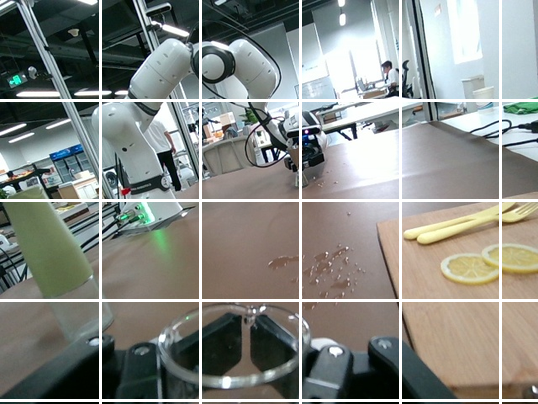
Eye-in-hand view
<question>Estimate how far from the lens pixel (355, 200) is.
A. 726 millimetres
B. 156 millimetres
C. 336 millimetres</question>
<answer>A</answer>
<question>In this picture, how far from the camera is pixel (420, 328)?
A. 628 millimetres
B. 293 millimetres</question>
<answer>B</answer>
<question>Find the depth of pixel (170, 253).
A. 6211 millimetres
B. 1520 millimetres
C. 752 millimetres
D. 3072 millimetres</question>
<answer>C</answer>
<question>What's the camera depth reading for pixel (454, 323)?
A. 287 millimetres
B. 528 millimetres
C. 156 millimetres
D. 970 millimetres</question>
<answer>A</answer>
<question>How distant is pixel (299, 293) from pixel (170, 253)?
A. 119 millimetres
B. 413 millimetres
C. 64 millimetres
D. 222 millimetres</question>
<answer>B</answer>
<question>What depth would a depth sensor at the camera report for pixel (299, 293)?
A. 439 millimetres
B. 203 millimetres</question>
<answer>A</answer>
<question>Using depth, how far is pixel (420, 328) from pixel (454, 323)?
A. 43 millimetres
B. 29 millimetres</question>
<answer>B</answer>
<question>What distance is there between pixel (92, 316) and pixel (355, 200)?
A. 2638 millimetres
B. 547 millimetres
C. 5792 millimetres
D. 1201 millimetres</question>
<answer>B</answer>
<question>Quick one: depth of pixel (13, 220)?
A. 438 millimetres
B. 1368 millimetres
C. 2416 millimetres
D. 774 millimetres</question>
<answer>A</answer>
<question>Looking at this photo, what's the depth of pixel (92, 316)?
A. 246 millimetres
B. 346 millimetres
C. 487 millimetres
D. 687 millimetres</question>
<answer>C</answer>
